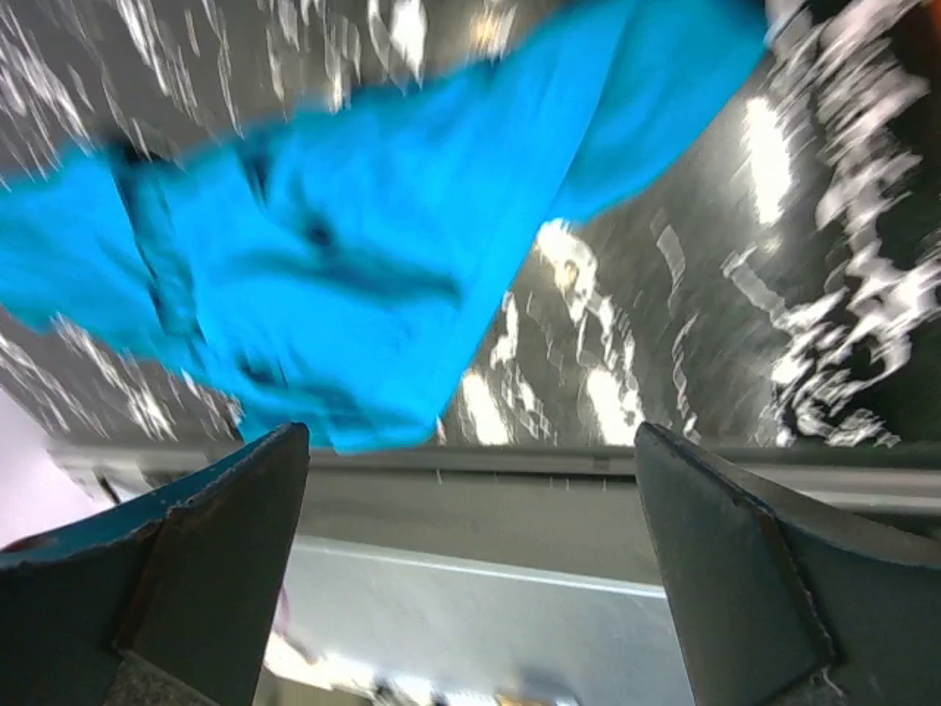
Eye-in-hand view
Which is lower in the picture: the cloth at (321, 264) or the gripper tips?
the gripper tips
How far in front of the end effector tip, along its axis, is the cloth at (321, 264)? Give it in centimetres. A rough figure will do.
17
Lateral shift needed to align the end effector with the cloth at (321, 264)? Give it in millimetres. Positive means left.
86
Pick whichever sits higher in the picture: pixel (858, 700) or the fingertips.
the fingertips
